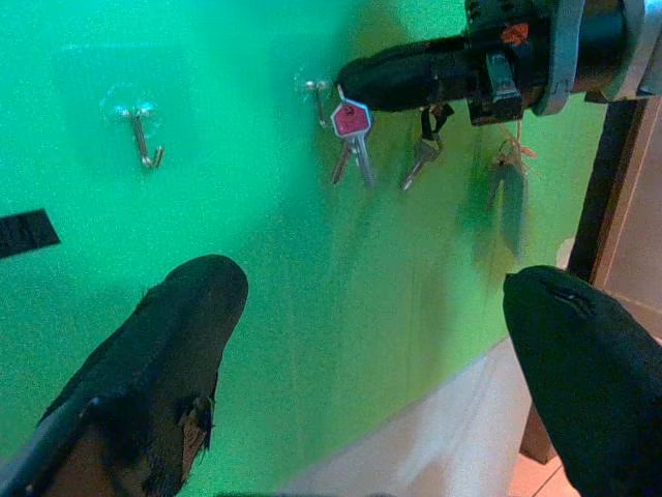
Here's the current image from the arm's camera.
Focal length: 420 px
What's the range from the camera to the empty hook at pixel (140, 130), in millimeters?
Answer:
186 millimeters
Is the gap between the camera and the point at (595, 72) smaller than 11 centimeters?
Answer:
no
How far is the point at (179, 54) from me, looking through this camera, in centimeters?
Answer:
18.7 centimeters
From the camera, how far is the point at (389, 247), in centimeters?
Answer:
32.0 centimeters
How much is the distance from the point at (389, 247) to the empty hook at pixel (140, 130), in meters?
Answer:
0.192 meters
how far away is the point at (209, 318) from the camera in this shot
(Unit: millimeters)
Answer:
79 millimeters
